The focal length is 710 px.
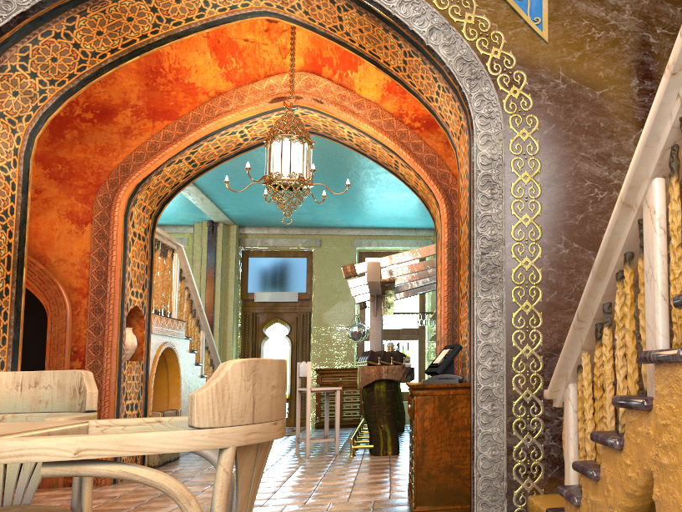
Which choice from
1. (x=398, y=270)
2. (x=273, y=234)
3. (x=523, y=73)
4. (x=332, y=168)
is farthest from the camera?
(x=273, y=234)

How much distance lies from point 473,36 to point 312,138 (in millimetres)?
5030

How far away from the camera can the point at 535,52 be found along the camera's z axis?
5.67 metres

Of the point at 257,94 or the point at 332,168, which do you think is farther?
the point at 332,168

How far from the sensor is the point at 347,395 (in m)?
15.6

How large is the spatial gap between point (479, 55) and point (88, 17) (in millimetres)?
2975

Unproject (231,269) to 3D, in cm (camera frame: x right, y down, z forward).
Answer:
(-226, 32, 1640)

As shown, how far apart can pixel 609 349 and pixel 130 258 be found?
6.87m

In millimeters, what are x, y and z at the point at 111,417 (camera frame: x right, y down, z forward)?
(-2398, 1779, 8581)

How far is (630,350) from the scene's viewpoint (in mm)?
3093

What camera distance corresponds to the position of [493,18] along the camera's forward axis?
5731 mm

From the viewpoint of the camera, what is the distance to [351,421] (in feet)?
50.8

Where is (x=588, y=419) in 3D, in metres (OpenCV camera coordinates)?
(1.36, 0.92, 3.75)

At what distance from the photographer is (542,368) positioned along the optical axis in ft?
17.2

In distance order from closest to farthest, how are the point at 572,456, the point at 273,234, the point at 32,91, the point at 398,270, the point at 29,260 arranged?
1. the point at 572,456
2. the point at 32,91
3. the point at 29,260
4. the point at 398,270
5. the point at 273,234

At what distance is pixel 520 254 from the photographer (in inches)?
213

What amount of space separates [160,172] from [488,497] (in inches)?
235

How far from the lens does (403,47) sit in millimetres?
6072

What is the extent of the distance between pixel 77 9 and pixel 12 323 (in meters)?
2.49

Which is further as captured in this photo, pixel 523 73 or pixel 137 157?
pixel 137 157

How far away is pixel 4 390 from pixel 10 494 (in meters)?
0.40

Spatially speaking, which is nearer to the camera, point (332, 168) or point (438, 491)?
point (438, 491)

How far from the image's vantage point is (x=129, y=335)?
30.3ft
